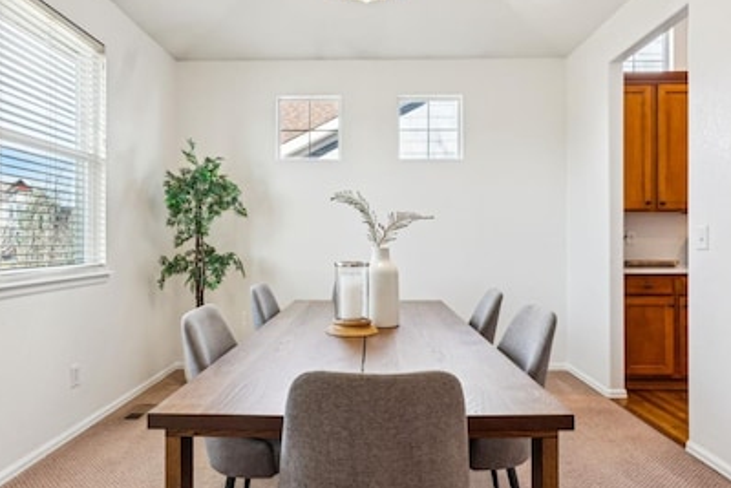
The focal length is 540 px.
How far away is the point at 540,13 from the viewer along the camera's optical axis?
391 cm

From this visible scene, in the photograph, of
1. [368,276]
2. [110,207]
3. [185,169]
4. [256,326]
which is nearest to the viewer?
[368,276]

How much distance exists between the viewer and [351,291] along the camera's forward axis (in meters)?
2.20

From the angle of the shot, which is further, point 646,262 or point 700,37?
point 646,262

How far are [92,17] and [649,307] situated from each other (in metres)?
4.31

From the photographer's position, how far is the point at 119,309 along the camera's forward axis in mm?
3645

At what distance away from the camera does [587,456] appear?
9.17ft

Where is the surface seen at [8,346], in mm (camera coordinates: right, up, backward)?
(-1668, -478, -2538)

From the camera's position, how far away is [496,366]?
1650 mm

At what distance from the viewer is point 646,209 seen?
169 inches

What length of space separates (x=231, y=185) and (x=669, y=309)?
11.3 ft

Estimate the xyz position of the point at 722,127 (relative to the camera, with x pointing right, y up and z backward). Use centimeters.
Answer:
(174, 57, -265)

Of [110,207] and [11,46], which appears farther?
[110,207]

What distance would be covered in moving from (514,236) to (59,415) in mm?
3530

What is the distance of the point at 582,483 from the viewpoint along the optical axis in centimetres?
249

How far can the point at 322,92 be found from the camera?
15.3 feet

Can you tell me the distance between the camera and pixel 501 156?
15.3 feet

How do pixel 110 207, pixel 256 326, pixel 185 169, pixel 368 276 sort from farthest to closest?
pixel 185 169
pixel 110 207
pixel 256 326
pixel 368 276

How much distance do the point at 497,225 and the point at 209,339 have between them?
10.6ft

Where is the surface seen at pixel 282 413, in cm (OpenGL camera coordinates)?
(-19, -39, -125)

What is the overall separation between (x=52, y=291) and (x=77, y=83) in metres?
1.28

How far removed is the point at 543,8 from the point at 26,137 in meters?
3.35

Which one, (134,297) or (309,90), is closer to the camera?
(134,297)
